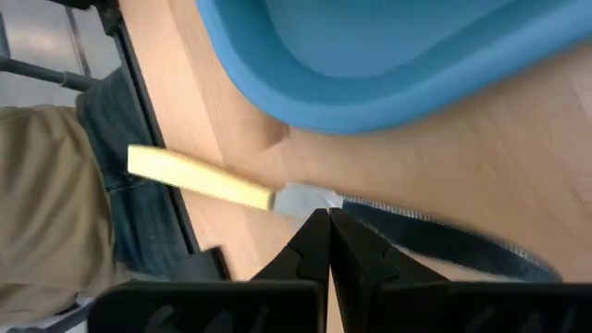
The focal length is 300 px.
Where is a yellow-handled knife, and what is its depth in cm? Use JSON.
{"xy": [231, 188], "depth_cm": 16.1}
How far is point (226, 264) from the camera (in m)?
0.180
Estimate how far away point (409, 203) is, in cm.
11.7
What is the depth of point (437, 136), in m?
0.109
